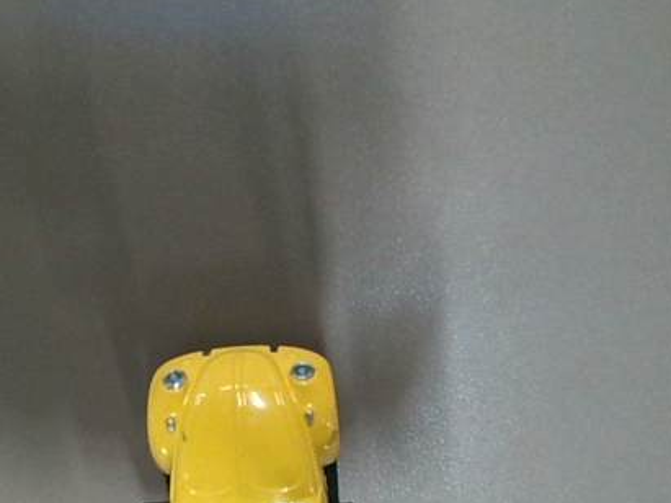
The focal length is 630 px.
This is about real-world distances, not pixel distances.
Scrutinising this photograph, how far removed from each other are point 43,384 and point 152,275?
0.142ft

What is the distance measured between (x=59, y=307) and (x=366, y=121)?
0.093 metres

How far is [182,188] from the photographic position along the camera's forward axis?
16.0 centimetres

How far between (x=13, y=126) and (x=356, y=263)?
94 millimetres

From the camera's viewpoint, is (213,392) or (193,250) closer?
(213,392)

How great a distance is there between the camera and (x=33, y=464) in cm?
16.5

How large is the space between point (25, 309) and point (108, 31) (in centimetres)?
7.4

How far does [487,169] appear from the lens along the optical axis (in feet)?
0.539

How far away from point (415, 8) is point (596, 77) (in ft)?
0.157

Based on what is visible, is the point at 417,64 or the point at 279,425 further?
the point at 417,64

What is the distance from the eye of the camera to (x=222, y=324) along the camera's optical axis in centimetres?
16.3

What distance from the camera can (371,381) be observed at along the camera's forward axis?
0.551ft

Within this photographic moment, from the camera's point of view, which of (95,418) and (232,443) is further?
(95,418)

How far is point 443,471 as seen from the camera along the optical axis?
17.2 centimetres

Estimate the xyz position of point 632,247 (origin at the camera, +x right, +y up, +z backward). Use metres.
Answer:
(0.076, 0.001, -0.168)

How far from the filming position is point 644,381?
172 mm

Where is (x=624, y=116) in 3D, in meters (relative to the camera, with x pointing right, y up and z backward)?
(0.072, 0.033, -0.165)

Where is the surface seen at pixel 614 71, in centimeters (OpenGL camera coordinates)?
(6.8, 4.4, -16.4)

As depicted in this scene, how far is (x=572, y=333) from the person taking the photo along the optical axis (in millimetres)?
170

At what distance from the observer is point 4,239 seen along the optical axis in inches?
6.26

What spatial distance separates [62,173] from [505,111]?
112mm
